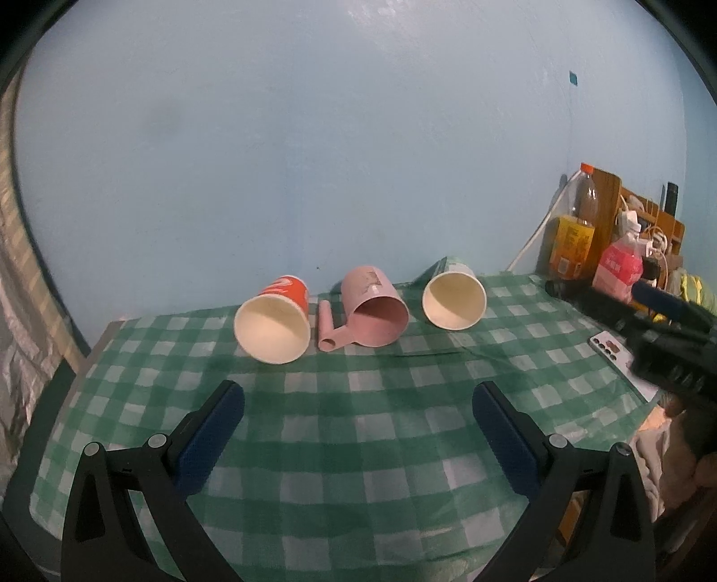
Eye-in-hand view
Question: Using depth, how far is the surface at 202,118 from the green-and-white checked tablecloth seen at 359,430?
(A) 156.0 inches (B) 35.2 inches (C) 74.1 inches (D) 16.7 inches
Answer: D

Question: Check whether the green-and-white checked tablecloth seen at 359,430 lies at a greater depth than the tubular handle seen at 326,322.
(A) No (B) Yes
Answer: A

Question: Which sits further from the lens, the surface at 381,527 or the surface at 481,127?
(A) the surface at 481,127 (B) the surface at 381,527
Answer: A

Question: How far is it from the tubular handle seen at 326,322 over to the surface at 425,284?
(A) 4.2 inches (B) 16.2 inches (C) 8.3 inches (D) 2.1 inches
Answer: C

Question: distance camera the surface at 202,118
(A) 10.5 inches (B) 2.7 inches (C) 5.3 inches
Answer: A

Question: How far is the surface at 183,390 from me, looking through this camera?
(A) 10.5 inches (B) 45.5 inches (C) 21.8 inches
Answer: A

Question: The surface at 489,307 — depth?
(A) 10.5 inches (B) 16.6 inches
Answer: B

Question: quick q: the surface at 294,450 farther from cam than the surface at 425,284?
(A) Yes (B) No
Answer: B

